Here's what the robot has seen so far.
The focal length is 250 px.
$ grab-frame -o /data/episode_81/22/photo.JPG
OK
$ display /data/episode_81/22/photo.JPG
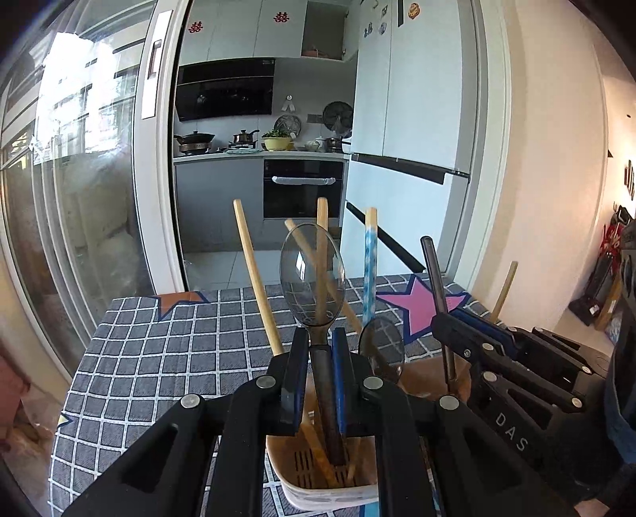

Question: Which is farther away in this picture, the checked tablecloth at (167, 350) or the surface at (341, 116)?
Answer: the surface at (341, 116)

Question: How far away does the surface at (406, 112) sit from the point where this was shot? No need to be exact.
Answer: 65 centimeters

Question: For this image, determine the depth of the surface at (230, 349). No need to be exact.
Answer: 32 centimeters

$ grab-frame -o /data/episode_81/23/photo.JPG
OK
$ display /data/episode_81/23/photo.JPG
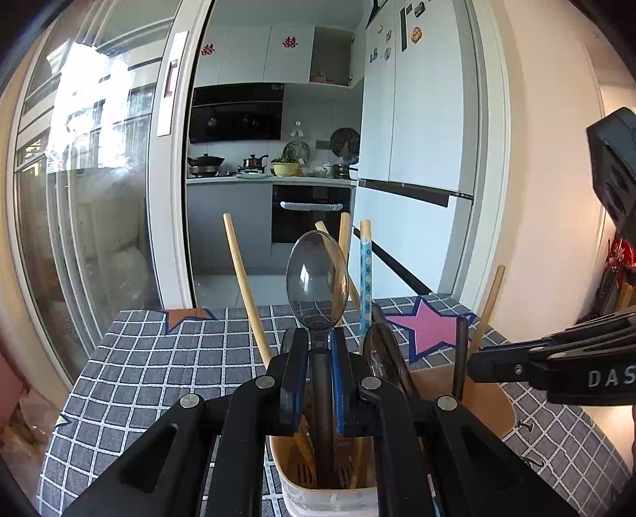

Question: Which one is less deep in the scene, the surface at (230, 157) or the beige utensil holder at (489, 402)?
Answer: the beige utensil holder at (489, 402)

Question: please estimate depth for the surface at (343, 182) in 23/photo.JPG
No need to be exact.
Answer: 178 centimeters

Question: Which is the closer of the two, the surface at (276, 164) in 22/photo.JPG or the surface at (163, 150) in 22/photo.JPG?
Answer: the surface at (163, 150) in 22/photo.JPG

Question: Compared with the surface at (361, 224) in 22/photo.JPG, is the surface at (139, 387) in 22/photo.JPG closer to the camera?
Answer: yes

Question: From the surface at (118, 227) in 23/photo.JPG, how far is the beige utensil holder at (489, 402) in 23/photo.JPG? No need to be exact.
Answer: 68 centimeters

